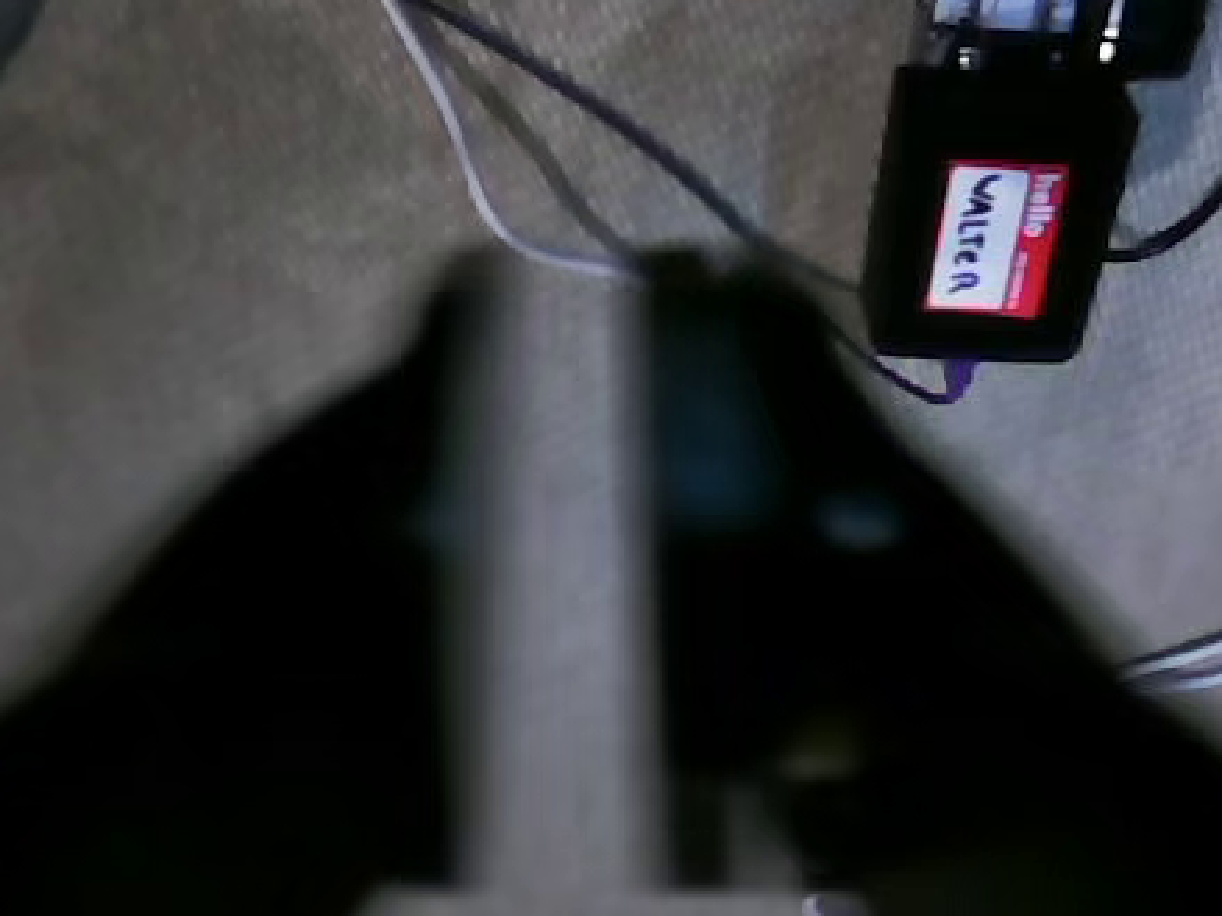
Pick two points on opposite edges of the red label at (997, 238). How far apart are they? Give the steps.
Actual size: about 7.3 cm
Endpoints: (983, 316), (1011, 163)
Apparent size = sqrt((1011 - 983)^2 + (316 - 163)^2) = 156 px
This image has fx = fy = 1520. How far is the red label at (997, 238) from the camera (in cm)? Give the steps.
Distance = focal length * actual size / apparent size = 1520 * 7.3 / 156 = 71.1 cm
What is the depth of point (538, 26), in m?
0.720
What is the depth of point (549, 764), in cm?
101.7
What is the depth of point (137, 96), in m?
0.745
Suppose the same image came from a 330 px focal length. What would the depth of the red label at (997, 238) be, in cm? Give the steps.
Distance = focal length * actual size / apparent size = 330 * 7.3 / 156 = 15.4 cm
